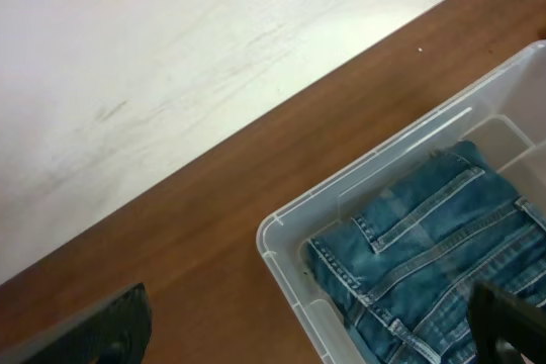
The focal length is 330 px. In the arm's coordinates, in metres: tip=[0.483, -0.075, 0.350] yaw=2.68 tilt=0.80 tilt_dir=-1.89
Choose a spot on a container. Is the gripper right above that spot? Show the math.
Container: pixel (543, 114)
Going straight down, the gripper lands at: (344, 296)
Offset right in the image ≈ 0.253 m
Offset up in the image ≈ 0.214 m
Image right, in the arm's axes = (cos(yaw), sin(yaw)) = (cos(2.68), sin(2.68)) = (-0.895, 0.445)
Image up, in the arm's axes = (-sin(yaw), cos(yaw)) = (-0.445, -0.895)
Move = offset right * image right + offset up * image up = 0.253 * (-0.895, 0.445) + 0.214 * (-0.445, -0.895) = (-0.322, -0.079) m
Target = tip + move = (0.483, -0.075) + (-0.322, -0.079) = (0.161, -0.154) m
Length of the move = sqrt((-0.322)^2 + (-0.079)^2) = 0.332 m
Lined up (within 0.02 m)? 0.332 >= 0.02, so no
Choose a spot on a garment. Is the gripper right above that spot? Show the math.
Garment: pixel (448, 233)
Going straight down, the gripper lands at: (344, 296)
Offset right in the image ≈ 0.110 m
Offset up in the image ≈ 0.062 m
Image right, in the arm's axes = (cos(yaw), sin(yaw)) = (cos(2.68), sin(2.68)) = (-0.895, 0.445)
Image up, in the arm's axes = (-sin(yaw), cos(yaw)) = (-0.445, -0.895)
Move = offset right * image right + offset up * image up = 0.110 * (-0.895, 0.445) + 0.062 * (-0.445, -0.895) = (-0.126, -0.007) m
Target = tip + move = (0.483, -0.075) + (-0.126, -0.007) = (0.357, -0.082) m
Length of the move = sqrt((-0.126)^2 + (-0.007)^2) = 0.126 m
Lined up (within 0.02 m)? 0.126 >= 0.02, so no
